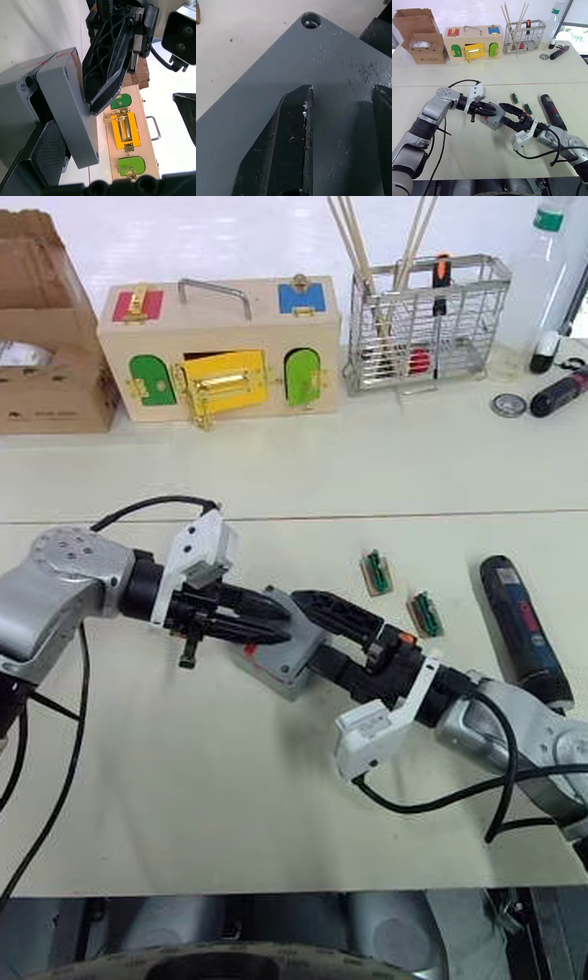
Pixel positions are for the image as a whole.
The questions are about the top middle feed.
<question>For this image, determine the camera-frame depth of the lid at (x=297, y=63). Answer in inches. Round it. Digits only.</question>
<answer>4</answer>
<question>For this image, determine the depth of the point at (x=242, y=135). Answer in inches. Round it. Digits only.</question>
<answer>4</answer>
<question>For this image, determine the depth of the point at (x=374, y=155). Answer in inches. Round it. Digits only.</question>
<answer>4</answer>
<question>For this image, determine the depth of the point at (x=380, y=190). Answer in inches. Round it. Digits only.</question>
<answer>4</answer>
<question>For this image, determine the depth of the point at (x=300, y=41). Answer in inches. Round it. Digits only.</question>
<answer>5</answer>
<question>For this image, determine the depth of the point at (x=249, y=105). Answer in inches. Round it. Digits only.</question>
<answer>4</answer>
